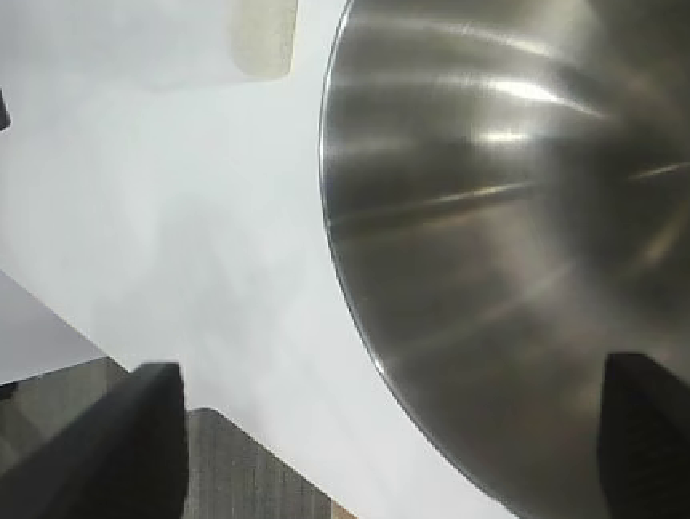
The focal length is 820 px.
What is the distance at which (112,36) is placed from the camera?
0.52 metres

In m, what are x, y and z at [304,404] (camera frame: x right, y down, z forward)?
(-0.020, 0.073, 0.425)

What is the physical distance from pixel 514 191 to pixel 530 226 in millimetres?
14

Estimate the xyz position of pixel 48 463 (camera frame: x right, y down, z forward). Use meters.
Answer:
(-0.032, 0.022, 0.093)

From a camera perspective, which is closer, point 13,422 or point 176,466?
point 176,466

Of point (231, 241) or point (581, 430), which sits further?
point (231, 241)

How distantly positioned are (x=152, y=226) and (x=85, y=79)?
11.9cm

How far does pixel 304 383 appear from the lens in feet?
1.39

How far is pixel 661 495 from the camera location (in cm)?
10.0

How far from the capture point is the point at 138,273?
0.52m

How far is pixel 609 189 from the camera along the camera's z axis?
0.938 ft

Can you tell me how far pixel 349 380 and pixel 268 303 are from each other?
67 mm

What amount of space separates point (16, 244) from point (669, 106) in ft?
1.69

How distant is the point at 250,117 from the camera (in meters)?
0.43

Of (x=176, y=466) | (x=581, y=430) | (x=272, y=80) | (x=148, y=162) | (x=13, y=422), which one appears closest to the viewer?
(x=176, y=466)

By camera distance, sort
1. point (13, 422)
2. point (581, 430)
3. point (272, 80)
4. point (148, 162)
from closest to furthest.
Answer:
point (581, 430), point (272, 80), point (148, 162), point (13, 422)

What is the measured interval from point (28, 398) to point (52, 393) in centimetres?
16.4

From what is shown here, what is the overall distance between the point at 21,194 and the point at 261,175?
0.28 m

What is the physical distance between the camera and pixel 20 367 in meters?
0.91

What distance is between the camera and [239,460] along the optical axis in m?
1.76

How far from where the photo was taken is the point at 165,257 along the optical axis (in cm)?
50.0

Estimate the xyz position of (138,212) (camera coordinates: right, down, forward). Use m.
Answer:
(-0.128, -0.030, 0.517)

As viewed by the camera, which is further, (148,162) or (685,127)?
(148,162)
